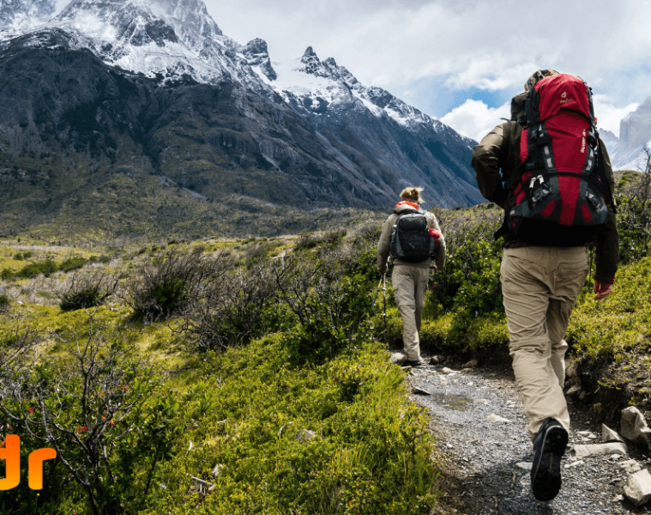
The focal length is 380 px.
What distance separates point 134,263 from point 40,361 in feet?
60.9

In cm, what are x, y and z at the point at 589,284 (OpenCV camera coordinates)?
(391, 40, 566)

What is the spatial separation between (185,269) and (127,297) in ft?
7.35

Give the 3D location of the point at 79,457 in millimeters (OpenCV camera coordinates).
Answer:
(-1604, 1300, 2492)

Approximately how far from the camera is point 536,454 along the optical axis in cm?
219

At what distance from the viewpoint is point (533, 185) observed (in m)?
2.50

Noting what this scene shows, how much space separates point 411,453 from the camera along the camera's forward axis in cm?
260

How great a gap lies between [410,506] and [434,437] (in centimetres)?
74

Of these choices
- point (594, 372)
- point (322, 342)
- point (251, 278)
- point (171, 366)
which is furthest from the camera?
point (251, 278)

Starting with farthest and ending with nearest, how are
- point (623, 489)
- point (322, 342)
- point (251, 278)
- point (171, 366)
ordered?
point (251, 278) → point (171, 366) → point (322, 342) → point (623, 489)

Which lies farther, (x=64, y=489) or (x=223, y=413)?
(x=223, y=413)

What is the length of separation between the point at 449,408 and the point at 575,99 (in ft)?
9.53

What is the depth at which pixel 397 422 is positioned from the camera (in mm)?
2912

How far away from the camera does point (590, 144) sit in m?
2.54

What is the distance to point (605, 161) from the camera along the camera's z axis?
2.79m

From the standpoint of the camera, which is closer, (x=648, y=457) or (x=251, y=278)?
(x=648, y=457)

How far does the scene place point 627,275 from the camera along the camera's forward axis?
217 inches

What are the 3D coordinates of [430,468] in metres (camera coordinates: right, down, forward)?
(0.70, 1.40, 2.55)

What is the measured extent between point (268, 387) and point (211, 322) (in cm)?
309

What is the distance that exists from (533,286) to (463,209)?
909 inches

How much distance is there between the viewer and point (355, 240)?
539 inches

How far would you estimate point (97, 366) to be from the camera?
291cm

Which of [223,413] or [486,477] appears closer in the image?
[486,477]
